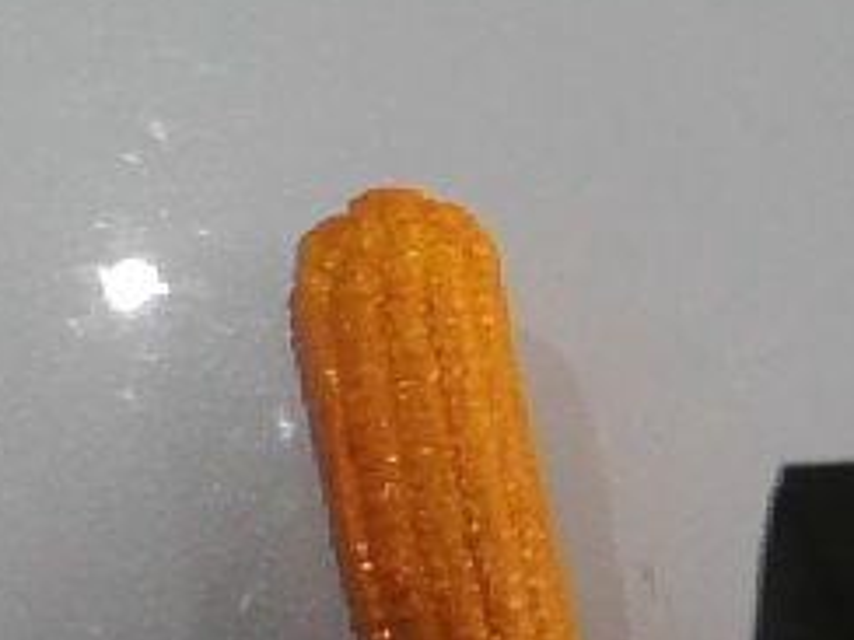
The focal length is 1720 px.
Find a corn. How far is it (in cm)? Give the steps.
Position in the image: (456, 578)
Edges: (341, 563), (547, 519)
Apparent size = sqrt((547 - 341)^2 + (563 - 519)^2) = 211 px
Actual size: about 4.0 cm
Distance from the camera = focal length * actual size / apparent size = 1720 * 4.0 / 211 = 32.6 cm
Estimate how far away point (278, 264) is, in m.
0.407
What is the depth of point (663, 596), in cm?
34.8
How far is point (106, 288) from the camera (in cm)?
41.4
